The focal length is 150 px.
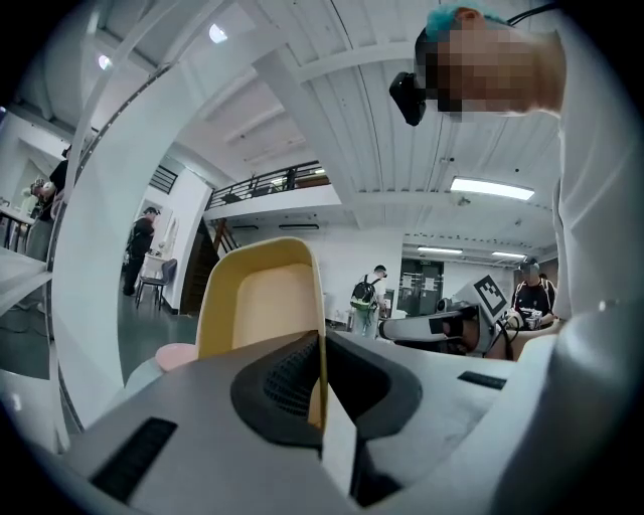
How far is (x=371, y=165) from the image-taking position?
1897 millimetres

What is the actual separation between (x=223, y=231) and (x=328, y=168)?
377.9 centimetres

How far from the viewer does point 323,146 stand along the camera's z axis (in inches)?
61.44

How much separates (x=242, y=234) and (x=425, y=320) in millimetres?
6139

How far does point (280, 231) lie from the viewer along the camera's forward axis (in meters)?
4.660

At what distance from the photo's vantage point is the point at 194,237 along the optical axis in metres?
1.911

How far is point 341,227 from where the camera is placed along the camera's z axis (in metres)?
3.944

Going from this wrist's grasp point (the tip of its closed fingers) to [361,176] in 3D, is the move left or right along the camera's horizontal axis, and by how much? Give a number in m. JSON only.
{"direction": "right", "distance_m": 0.629}

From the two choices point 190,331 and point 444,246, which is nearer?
point 190,331

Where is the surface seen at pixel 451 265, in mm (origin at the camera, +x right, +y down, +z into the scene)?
(4756, 294, 4547)

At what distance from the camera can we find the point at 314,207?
2.881 meters

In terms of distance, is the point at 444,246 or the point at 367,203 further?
the point at 444,246

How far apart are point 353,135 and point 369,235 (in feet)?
8.026

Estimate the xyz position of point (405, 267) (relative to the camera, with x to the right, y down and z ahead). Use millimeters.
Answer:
(3160, 378, 5273)

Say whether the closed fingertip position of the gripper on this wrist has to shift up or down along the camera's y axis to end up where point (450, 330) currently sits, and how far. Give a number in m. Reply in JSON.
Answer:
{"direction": "down", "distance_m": 0.036}

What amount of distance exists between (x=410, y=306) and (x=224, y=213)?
6.915 meters

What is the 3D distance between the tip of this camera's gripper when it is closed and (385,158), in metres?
2.264

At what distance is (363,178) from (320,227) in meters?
2.151

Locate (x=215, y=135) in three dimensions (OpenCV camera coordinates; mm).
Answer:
(-4088, -4767, 4283)

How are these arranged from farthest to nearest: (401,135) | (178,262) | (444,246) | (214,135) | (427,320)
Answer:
(214,135), (444,246), (178,262), (401,135), (427,320)

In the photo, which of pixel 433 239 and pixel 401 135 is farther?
pixel 433 239

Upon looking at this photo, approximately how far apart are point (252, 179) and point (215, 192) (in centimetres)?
217.2

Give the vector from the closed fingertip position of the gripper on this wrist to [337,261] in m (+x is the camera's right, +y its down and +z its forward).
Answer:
(0.416, 0.048, 3.671)

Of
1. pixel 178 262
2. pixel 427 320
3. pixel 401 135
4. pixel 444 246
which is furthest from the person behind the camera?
pixel 444 246

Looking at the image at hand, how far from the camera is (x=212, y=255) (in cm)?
357.4

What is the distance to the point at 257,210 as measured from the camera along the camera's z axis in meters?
3.459

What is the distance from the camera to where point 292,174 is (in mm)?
3577
